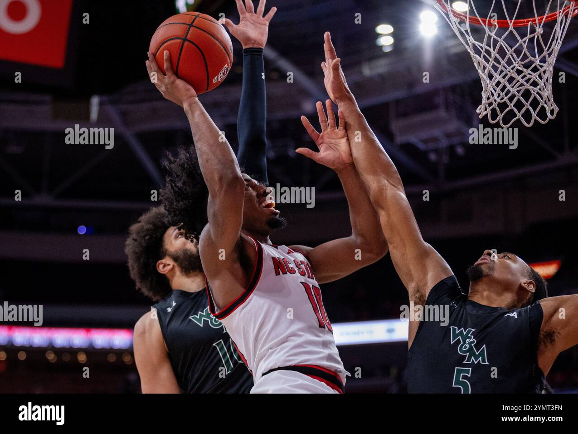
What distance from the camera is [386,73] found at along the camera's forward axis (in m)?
9.70

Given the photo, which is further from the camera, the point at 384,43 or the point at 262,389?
the point at 384,43

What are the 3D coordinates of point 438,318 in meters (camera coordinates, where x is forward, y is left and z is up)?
(3.08, -0.76, -0.52)

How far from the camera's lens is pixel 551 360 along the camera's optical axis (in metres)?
2.91

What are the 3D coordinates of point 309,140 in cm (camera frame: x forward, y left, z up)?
(1144, -40, 146)

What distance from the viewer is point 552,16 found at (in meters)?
3.78

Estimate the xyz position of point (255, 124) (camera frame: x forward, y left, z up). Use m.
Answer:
(3.29, 0.19, 0.51)

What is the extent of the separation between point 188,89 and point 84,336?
37.6ft

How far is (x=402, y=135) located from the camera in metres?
10.1

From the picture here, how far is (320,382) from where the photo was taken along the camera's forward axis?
2.41 metres

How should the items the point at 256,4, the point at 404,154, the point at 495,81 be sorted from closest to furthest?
the point at 495,81 < the point at 256,4 < the point at 404,154

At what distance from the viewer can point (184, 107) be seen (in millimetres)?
2722

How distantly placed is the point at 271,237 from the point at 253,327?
27.5ft

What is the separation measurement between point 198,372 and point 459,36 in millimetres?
2430

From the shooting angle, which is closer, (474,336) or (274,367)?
(274,367)

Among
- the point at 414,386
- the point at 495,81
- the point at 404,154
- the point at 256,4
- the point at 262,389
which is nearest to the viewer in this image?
the point at 262,389

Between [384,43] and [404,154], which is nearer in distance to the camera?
[384,43]

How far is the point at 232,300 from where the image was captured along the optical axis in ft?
8.24

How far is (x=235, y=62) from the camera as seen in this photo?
9.80 m

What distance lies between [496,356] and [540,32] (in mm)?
1856

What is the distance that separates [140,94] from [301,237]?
191 inches

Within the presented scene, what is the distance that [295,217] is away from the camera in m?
13.7
